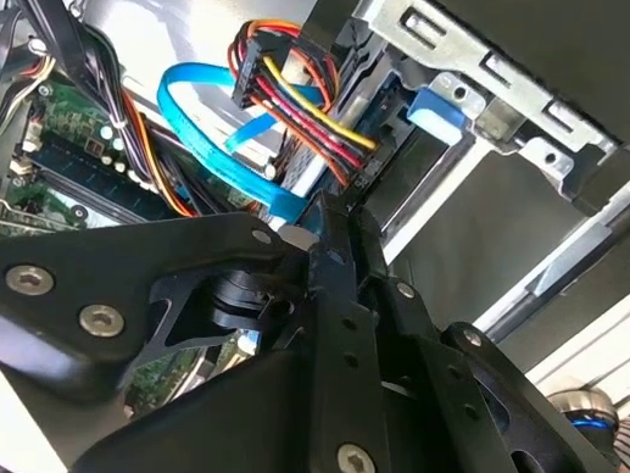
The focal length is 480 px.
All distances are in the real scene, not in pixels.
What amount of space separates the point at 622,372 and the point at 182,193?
1.260ft

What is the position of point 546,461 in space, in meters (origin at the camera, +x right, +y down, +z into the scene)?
(0.047, 0.046, 0.097)

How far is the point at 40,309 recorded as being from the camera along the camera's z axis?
69 mm

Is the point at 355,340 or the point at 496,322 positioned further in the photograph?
the point at 496,322

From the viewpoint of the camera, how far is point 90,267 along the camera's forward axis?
0.267 ft

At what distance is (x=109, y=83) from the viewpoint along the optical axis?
0.229 m

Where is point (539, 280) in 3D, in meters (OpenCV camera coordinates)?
(0.075, 0.015, 0.161)

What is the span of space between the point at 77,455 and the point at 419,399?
2.36 inches

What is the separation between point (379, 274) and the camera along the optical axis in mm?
134

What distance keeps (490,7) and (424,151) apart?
50 mm

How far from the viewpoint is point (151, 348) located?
95 mm

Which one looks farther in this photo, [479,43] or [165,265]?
[479,43]

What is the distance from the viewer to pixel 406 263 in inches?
12.13

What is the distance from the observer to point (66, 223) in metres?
0.340

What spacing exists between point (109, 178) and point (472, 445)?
0.284 metres

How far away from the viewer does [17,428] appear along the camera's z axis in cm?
6.8

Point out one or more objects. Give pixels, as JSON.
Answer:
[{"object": "flat blue data cable", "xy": [204, 151]}]

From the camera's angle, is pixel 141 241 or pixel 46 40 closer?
pixel 141 241
